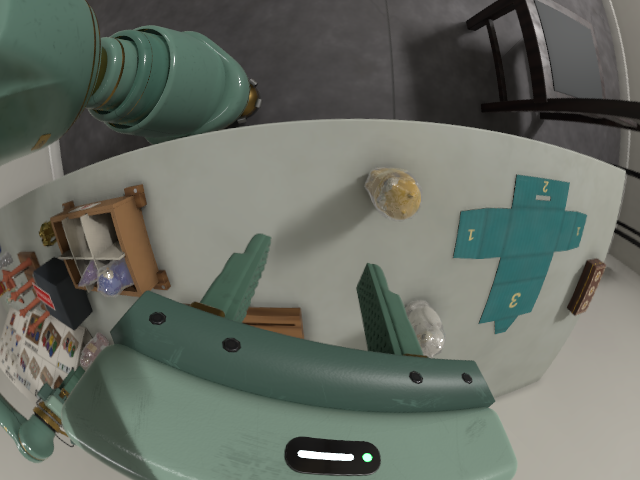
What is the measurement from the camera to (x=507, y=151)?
0.808 feet

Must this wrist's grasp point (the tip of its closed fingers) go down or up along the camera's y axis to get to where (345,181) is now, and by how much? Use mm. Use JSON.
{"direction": "up", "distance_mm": 80}

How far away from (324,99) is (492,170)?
850mm

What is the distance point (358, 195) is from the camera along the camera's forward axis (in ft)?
0.915

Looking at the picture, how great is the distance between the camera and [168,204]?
0.286 meters

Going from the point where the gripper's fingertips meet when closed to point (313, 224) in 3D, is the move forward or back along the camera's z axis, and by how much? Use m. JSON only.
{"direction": "forward", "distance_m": 0.142}

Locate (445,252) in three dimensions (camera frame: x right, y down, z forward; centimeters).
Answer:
(16.9, 1.7, 30.6)

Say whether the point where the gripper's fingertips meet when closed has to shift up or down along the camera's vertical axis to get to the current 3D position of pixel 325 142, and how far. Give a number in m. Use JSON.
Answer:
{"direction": "up", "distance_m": 0.120}

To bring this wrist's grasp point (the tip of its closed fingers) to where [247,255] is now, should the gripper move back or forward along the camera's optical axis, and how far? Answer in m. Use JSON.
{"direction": "back", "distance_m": 0.036}

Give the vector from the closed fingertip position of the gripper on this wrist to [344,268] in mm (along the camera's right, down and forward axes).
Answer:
(34, 22, 165)

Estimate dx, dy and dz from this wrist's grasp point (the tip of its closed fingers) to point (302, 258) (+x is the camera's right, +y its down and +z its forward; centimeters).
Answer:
(-1.9, 0.9, 16.0)

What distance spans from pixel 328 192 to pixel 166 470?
0.899ft

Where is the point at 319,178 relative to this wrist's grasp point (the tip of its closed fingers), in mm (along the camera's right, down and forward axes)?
(2, -83, 120)

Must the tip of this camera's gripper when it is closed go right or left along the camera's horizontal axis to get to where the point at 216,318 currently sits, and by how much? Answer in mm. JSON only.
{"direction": "left", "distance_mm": 25}

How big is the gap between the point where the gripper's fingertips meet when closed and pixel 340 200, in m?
0.145

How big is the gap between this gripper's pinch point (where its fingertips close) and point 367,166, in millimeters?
158

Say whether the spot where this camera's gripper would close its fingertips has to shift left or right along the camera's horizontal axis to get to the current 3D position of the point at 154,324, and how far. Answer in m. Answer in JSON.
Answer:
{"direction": "left", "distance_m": 0.038}

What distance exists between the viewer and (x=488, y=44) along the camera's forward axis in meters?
0.743

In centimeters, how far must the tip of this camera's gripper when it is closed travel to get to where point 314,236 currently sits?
14.9

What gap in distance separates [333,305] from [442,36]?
48.03 inches
